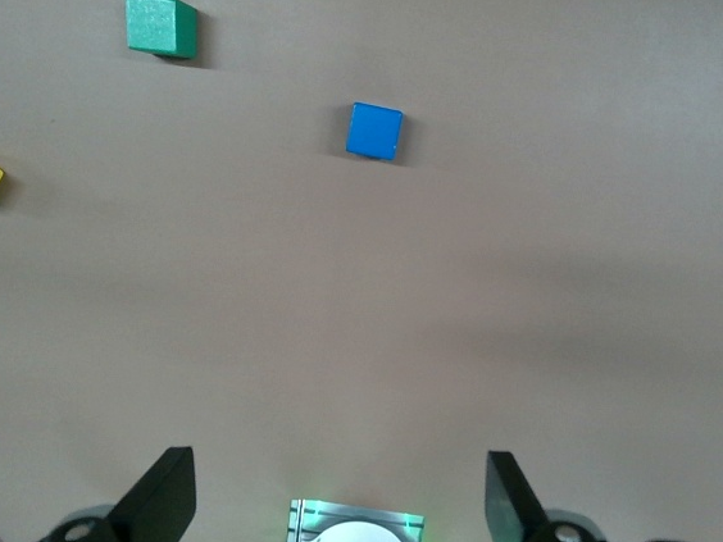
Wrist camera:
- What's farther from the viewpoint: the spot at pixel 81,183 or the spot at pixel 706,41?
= spot at pixel 81,183
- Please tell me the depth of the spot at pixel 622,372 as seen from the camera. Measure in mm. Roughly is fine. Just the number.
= 621
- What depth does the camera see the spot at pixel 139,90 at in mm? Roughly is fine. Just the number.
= 551
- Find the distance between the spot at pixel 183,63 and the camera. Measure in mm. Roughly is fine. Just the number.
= 540
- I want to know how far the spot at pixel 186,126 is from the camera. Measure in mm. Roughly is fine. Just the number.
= 560
